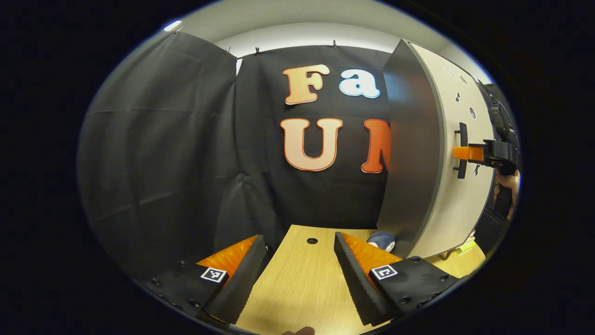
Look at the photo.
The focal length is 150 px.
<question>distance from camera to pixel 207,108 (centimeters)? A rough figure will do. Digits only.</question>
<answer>56</answer>
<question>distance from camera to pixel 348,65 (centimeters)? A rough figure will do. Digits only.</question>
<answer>66</answer>
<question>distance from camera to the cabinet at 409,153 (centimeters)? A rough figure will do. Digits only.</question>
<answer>39</answer>
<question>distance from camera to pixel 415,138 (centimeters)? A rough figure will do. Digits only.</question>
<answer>35</answer>
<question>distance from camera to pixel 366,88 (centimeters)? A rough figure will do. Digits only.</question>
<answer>67</answer>
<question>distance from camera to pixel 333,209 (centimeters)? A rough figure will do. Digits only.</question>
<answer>81</answer>
